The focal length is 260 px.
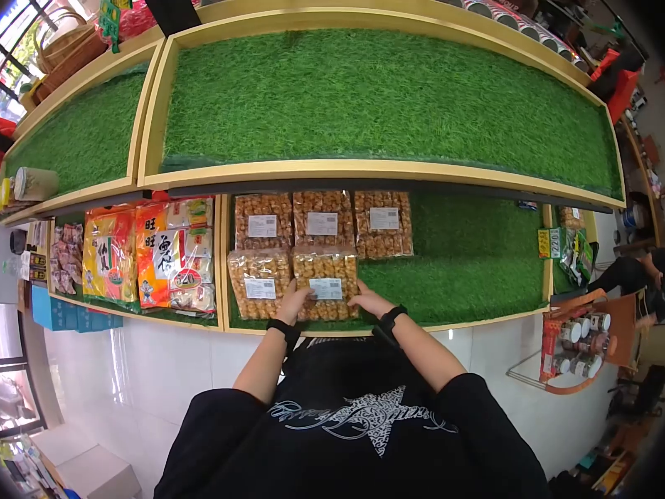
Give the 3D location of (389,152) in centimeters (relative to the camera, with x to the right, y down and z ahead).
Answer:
(8.8, -14.8, 36.6)

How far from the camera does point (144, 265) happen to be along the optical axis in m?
0.672

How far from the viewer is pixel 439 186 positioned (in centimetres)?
73.0

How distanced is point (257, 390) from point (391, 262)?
0.535 metres

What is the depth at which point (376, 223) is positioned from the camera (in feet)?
2.246

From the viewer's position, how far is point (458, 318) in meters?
0.719

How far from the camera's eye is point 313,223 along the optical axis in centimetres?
67.2

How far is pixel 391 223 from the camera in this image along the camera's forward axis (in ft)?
2.270

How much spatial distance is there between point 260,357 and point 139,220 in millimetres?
663

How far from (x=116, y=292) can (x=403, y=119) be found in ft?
3.424

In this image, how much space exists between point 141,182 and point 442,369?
22.57 inches

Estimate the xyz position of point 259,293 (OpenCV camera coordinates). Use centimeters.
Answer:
(-19.4, 11.8, 66.0)

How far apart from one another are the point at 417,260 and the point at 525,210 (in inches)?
19.29

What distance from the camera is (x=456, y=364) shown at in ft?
1.152

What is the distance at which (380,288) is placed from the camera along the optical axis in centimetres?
74.9

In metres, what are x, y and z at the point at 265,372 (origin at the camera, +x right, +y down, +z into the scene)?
(-0.111, 0.209, 0.386)

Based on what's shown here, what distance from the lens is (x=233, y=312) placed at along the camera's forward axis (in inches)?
28.48
